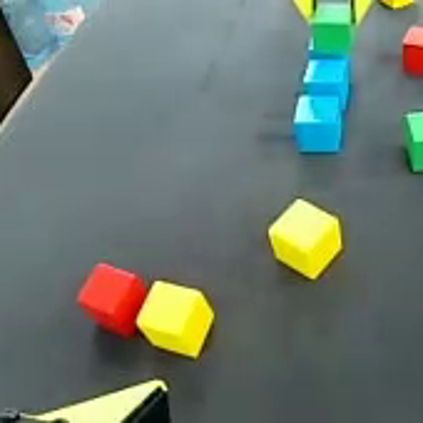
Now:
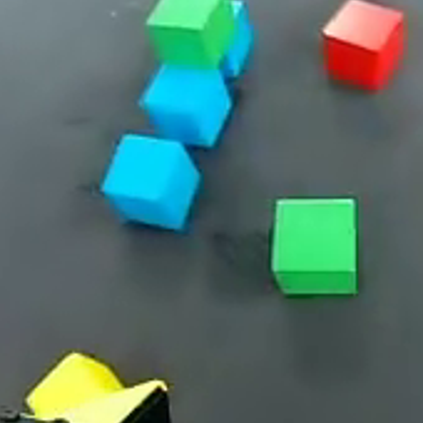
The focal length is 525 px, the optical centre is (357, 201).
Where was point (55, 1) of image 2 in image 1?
[183, 49]
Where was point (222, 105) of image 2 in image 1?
[343, 89]
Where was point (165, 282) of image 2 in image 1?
[332, 178]
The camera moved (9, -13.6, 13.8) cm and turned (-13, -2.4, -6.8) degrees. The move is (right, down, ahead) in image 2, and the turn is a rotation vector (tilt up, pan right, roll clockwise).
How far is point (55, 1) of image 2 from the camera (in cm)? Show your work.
In image 1: (183, 49)
Lens distortion: too large to triangulate
Estimated depth ≈ 31.8 cm
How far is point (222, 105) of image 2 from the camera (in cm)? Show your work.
In image 1: (343, 89)
Lens distortion: too large to triangulate
Estimated depth ≈ 25.2 cm
